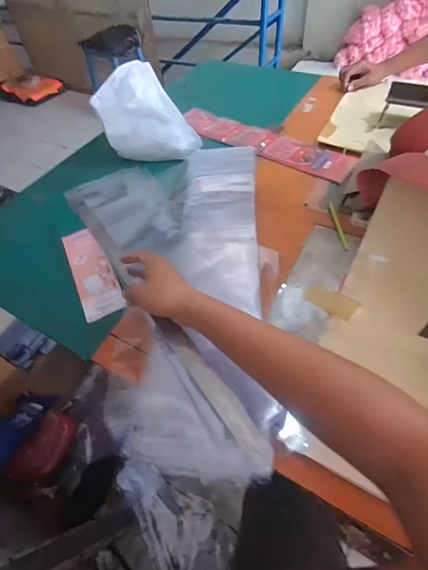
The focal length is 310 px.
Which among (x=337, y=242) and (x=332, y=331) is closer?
(x=332, y=331)

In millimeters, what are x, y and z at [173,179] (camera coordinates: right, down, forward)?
(-102, -266, 766)

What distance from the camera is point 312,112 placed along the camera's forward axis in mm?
901

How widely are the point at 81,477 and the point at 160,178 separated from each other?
41.99 inches

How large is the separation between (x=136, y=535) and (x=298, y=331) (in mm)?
968

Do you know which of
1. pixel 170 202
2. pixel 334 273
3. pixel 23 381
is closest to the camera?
pixel 334 273

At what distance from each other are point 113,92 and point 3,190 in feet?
7.04

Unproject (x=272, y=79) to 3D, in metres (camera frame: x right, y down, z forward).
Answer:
(0.244, -0.853, 1.263)

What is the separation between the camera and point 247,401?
41.2cm

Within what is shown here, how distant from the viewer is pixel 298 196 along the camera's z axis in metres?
0.68

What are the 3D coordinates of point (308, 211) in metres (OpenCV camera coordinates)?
(0.203, -0.158, 0.655)

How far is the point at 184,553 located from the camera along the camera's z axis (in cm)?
94.9

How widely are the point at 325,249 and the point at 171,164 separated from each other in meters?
0.46

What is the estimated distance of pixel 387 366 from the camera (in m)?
0.44

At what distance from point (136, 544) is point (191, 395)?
0.91 m

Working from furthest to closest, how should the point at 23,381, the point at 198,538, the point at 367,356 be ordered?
the point at 23,381 > the point at 198,538 > the point at 367,356

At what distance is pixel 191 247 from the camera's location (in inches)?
22.15

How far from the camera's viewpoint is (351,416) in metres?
0.26

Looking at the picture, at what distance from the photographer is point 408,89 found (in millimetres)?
786

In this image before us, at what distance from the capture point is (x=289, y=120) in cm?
90.0

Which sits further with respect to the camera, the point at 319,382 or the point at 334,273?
the point at 334,273

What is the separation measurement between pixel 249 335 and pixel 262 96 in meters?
1.31
